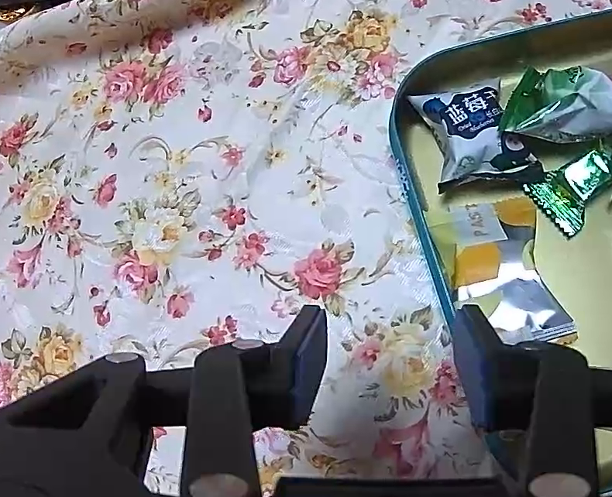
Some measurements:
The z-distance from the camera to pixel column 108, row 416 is 8.2 centimeters.
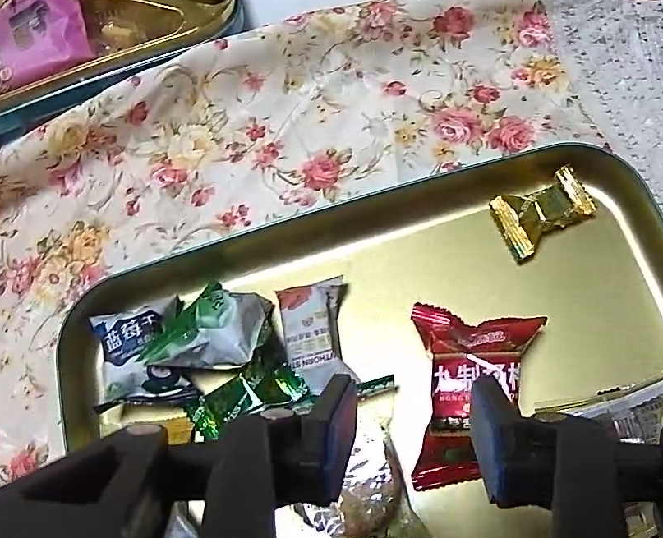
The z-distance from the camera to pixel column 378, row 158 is 34.7 centimeters.
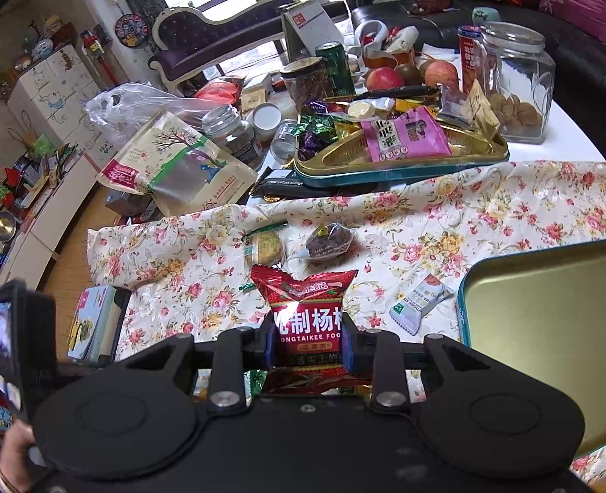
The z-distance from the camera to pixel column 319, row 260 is 34.1 centimeters.
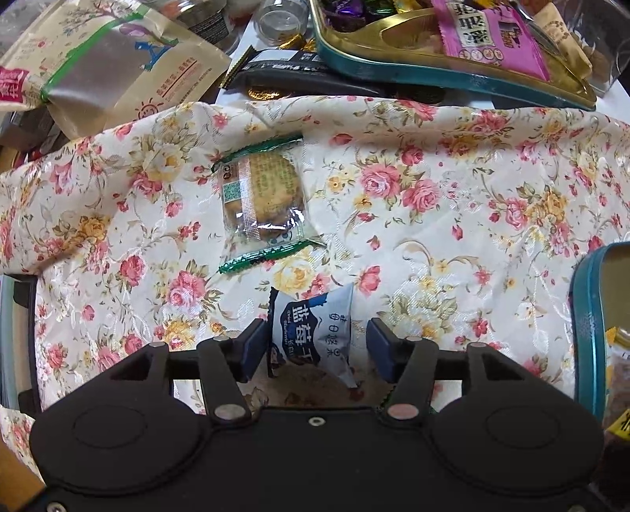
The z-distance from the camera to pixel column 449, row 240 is 17.9 centimeters.
